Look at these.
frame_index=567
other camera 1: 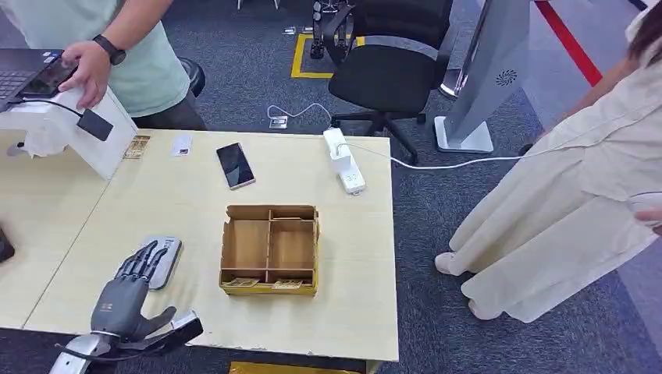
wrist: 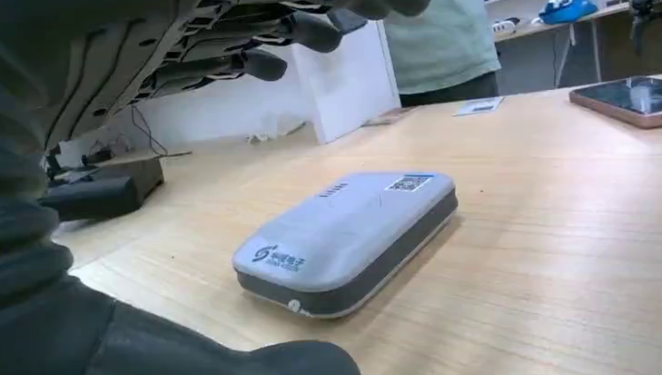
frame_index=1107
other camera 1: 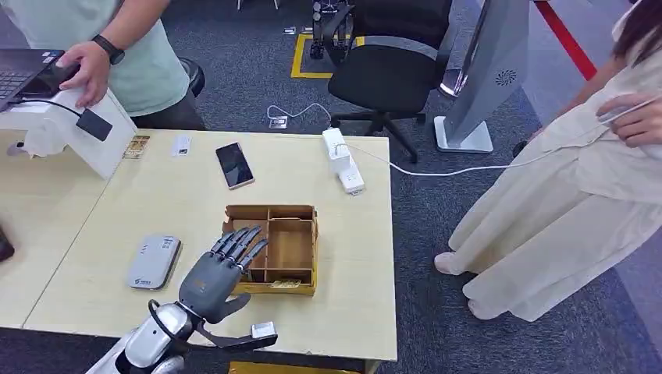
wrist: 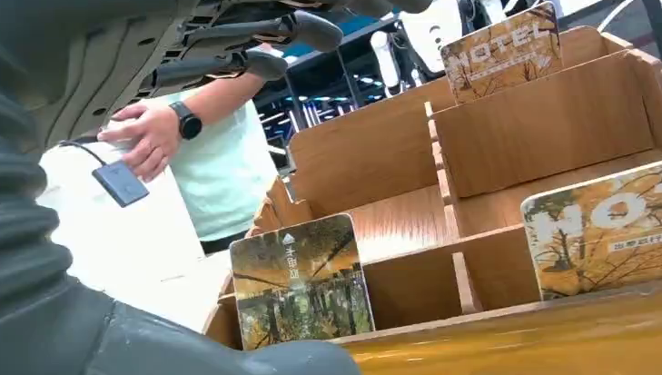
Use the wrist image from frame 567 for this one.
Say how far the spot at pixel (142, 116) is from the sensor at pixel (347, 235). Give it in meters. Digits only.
1.323

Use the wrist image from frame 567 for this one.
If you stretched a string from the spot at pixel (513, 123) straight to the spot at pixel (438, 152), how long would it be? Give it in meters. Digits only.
0.097

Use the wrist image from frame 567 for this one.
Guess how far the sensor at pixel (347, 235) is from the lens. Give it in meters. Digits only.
0.195

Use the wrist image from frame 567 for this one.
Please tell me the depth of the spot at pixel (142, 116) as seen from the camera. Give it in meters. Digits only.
1.319

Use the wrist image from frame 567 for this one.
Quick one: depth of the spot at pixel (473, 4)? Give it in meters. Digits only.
0.706

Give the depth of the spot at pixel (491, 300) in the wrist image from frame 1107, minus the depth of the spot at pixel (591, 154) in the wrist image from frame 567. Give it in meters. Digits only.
-0.155

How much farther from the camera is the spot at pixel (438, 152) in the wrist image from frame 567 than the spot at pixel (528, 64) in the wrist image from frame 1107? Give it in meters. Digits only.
0.196

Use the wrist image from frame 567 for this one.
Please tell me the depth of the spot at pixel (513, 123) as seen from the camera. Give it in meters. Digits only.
0.415

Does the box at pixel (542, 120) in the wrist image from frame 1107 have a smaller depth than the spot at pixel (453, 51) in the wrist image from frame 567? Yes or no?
yes

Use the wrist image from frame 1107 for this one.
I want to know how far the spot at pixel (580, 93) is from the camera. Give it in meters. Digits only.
0.189

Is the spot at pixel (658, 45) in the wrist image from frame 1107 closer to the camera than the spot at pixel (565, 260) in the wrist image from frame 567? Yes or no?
no

